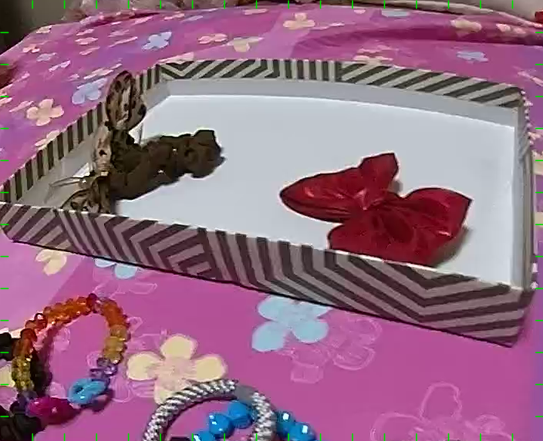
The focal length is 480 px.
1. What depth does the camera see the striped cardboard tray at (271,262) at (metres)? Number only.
0.209
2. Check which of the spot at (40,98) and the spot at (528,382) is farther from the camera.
spot at (40,98)
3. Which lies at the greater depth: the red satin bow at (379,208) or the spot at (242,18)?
spot at (242,18)
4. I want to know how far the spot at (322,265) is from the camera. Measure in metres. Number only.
0.198
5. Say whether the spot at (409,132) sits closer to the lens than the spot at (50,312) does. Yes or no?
no
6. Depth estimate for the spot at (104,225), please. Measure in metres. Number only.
0.243
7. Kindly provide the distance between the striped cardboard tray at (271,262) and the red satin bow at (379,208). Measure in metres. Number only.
0.066
